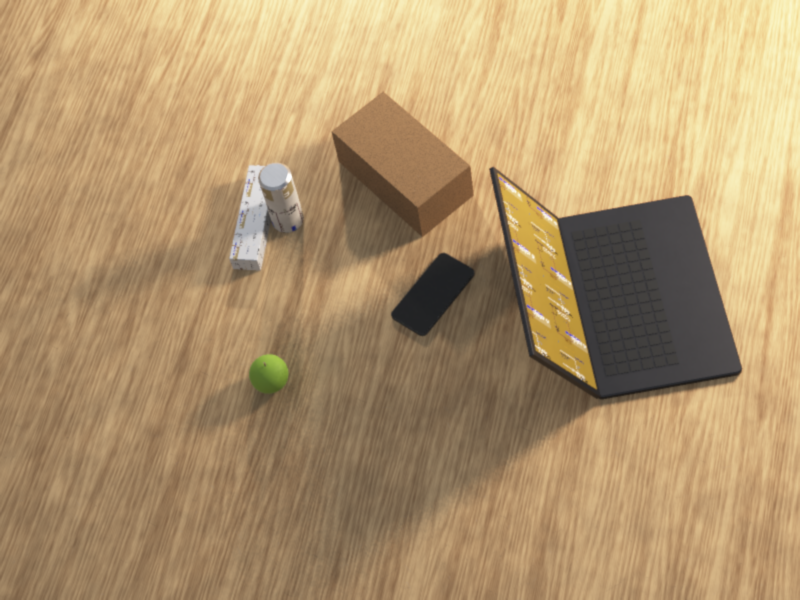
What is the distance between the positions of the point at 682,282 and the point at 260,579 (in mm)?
792

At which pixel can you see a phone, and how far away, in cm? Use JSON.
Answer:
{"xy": [432, 294], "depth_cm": 240.4}

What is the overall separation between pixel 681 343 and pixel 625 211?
25.3 cm

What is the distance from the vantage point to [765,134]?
8.197ft

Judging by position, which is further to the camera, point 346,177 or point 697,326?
point 346,177

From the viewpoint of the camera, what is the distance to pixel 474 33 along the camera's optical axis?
2.667 m

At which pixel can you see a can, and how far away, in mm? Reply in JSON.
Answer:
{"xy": [281, 197], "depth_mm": 2407}

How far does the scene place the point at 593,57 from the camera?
102.91 inches

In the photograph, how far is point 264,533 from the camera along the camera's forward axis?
7.355 feet

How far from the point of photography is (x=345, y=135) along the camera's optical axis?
2.477 metres

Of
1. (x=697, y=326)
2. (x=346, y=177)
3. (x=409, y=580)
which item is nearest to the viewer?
(x=409, y=580)

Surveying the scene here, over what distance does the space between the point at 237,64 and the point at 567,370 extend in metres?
0.885

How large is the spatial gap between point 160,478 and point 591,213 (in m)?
0.801

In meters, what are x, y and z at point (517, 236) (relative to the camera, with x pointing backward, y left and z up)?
(-2.261, -0.175, 0.095)

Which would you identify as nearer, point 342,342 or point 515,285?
point 515,285

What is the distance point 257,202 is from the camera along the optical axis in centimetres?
249.7

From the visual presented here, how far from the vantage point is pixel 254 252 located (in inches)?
96.42

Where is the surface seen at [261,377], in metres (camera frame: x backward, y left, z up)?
(-2.313, 0.211, -0.118)

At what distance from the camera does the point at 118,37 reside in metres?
2.749
